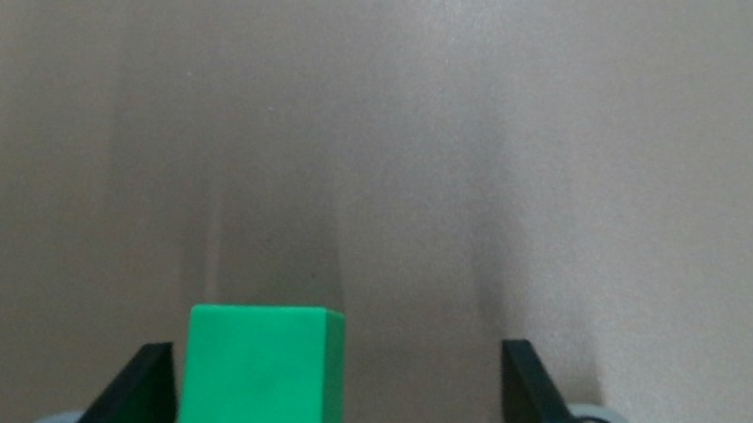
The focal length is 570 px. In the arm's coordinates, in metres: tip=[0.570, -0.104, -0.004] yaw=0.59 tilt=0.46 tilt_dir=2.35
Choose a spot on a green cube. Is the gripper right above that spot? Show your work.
Green cube: pixel (263, 369)
Where the gripper would land: (338, 352)
Offset right in the image ~ -0.012 m
Offset up in the image ~ -0.003 m
Image right, in the arm's axes = (cos(yaw), sin(yaw)) = (cos(0.59), sin(0.59)) = (0.831, 0.556)
Image up, in the arm's axes = (-sin(yaw), cos(yaw)) = (-0.556, 0.831)
Move = offset right * image right + offset up * image up = -0.012 * (0.831, 0.556) + (-0.003) * (-0.556, 0.831) = (-0.008, -0.009) m
Goal = tip + move = (0.570, -0.104) + (-0.008, -0.009) = (0.562, -0.113) m
Distance to move = sqrt((-0.008)**2 + (-0.009)**2) = 0.012 m
Lined up (within 0.02 m)? 0.012 < 0.02, so yes
